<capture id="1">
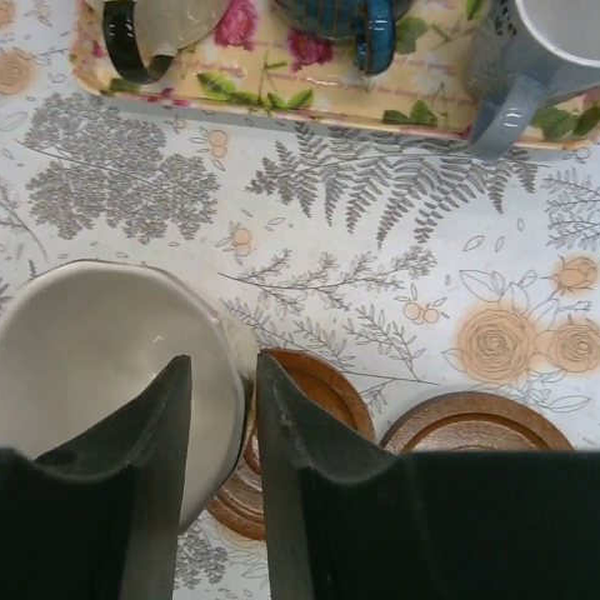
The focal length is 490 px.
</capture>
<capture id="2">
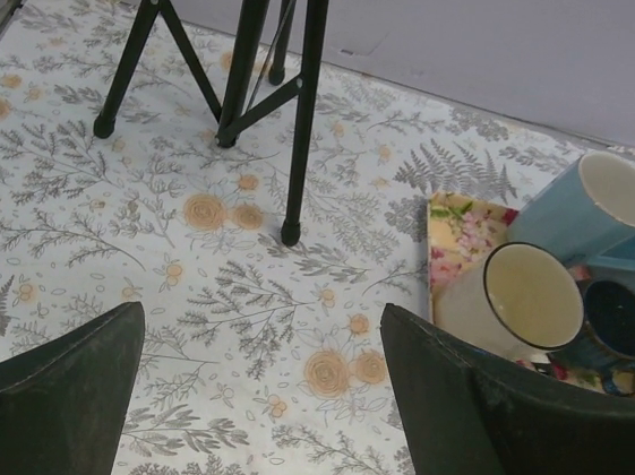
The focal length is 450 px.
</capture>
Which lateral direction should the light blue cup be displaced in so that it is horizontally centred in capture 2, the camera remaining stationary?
left
